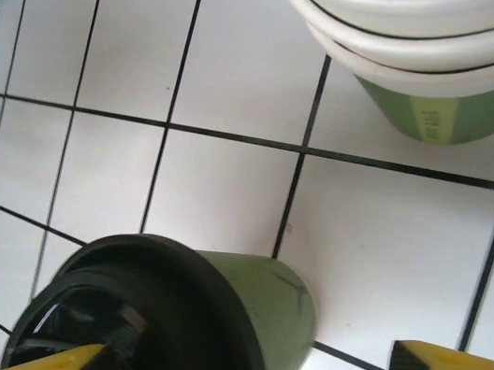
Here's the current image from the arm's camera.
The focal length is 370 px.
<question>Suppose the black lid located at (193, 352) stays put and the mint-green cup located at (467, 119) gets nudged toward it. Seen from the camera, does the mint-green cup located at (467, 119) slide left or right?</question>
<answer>Left</answer>
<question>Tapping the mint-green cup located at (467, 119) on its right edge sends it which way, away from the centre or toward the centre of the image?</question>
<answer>Toward the centre</answer>
